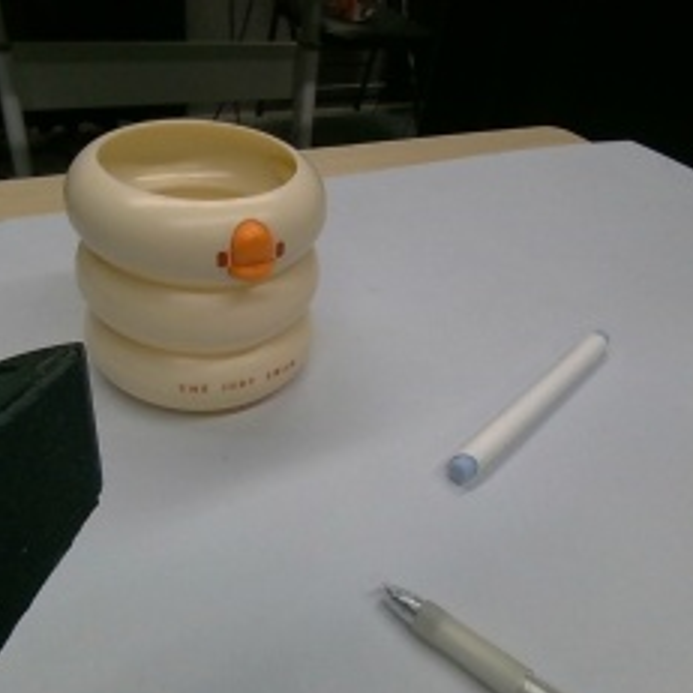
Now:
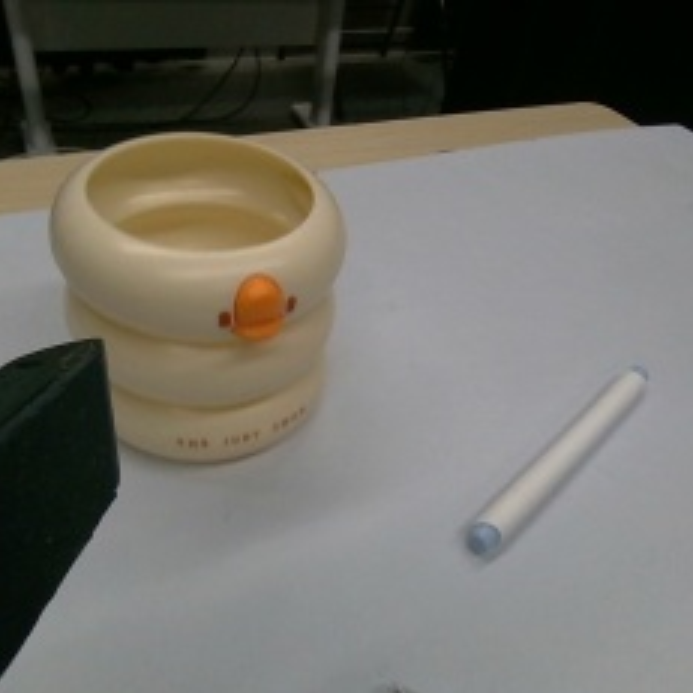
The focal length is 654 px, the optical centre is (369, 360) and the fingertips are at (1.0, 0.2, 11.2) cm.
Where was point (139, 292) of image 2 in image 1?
[146, 239]
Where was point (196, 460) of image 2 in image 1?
[196, 410]
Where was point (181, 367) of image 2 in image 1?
[183, 311]
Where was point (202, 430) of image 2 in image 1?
[202, 377]
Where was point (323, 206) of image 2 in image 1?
[307, 171]
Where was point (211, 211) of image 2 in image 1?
[204, 191]
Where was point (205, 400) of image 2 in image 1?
[205, 346]
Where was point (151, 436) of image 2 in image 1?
[154, 385]
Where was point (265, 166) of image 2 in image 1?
[253, 149]
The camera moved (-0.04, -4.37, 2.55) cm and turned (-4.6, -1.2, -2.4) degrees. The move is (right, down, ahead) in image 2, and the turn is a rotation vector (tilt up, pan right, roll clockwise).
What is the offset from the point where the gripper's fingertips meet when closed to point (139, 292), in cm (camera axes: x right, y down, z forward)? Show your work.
Same point in image 1: (146, 239)
Lens distortion: small
Without the rotation = (146, 239) rotated by (4.6, 1.2, 2.4) degrees = (164, 176)
Parallax in y = 176 - 292 = -116 px
Pixels from centre = 176 - 360 = -184 px
Depth = (focal length × move down - pixels from centre × move ahead) / parallax = (654 × (-4.37) - (-184) × 2.55) / (-116) = (-2857.98 - (-469.2)) / (-116) = -2388.78 / (-116) = 20.6 cm
Right of the camera = (x - centre x) × depth / focal length = (139 - 369) × 20.6 / 654 = -7.2 cm
Down from the camera = (y - centre y) × depth / focal length = (292 - 360) × 20.6 / 654 = -2.1 cm
From the fingertips = (right, down, depth) - fingertips = (-7.2, -2.1, 20.6) - (1.0, 0.2, 11.2) = (-8.2, -2.3, 9.4) cm
Between the fingers? no
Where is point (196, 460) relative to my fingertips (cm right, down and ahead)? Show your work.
Same point in image 1: (196, 410)
Lens distortion: small
Without the rotation = (196, 410) rotated by (4.6, 1.2, 2.4) degrees = (210, 350)
Parallax in y = 350 - 460 = -110 px
Pixels from centre = 350 - 360 = -10 px
Depth = (focal length × move down - pixels from centre × move ahead) / parallax = (654 × (-4.37) - (-10) × 2.55) / (-110) = (-2857.98 - (-25.5)) / (-110) = -2832.48 / (-110) = 25.7 cm
Right of the camera = (x - centre x) × depth / focal length = (196 - 369) × 25.7 / 654 = -6.8 cm
Down from the camera = (y - centre y) × depth / focal length = (460 - 360) × 25.7 / 654 = 3.9 cm
From the fingertips = (right, down, depth) - fingertips = (-6.8, 3.9, 25.7) - (1.0, 0.2, 11.2) = (-7.8, 3.7, 14.5) cm
Between the fingers? no
